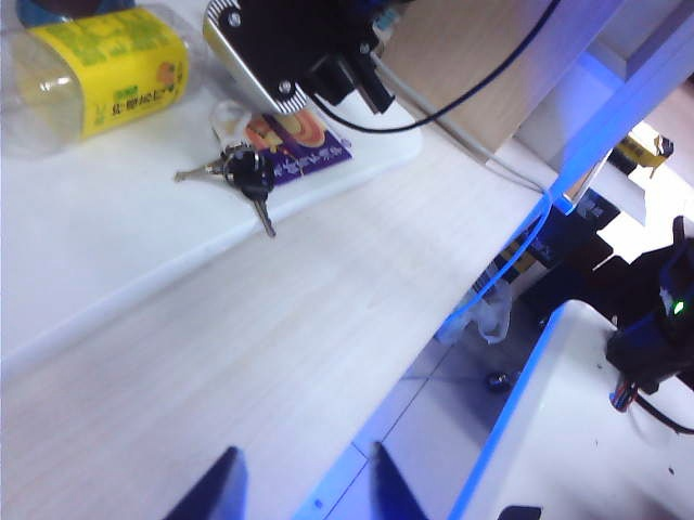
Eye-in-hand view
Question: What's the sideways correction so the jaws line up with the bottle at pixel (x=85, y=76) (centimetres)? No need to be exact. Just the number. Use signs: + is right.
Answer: -15

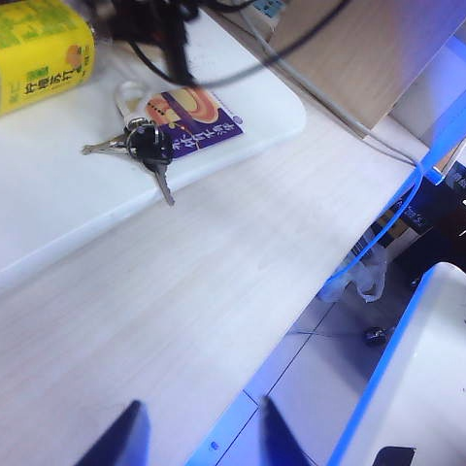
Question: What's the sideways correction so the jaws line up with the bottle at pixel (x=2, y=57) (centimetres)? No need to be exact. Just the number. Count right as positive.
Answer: -14

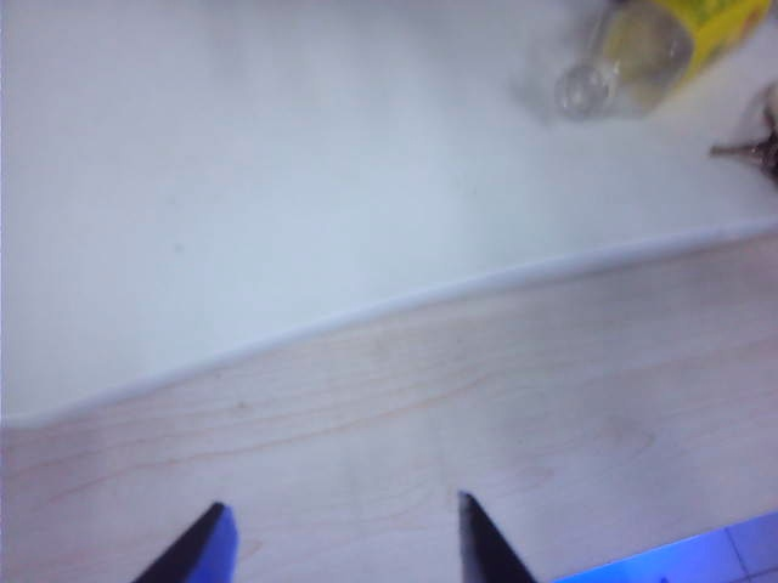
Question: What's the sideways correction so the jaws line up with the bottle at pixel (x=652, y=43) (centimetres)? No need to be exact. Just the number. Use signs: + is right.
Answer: +15

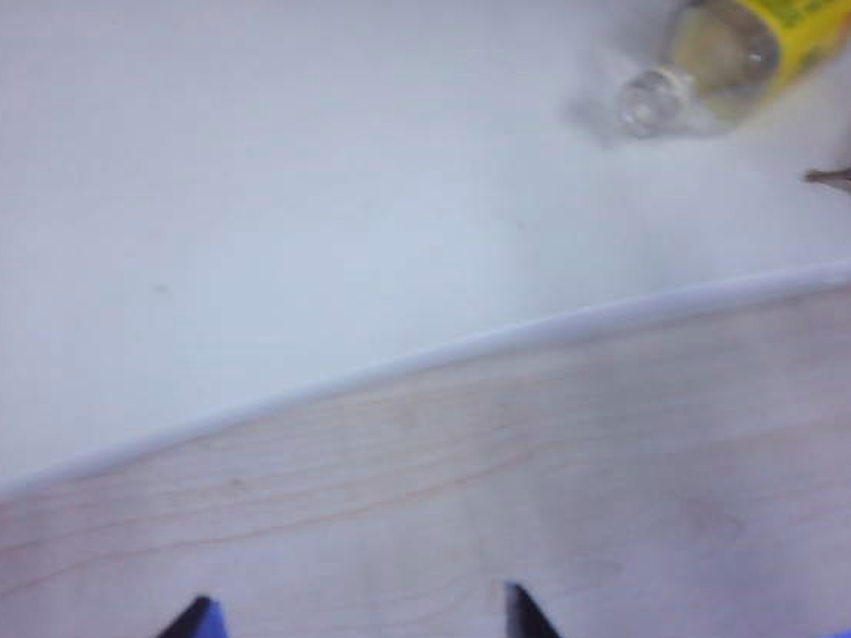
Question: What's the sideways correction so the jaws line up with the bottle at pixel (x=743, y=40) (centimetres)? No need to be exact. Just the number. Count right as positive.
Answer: +16

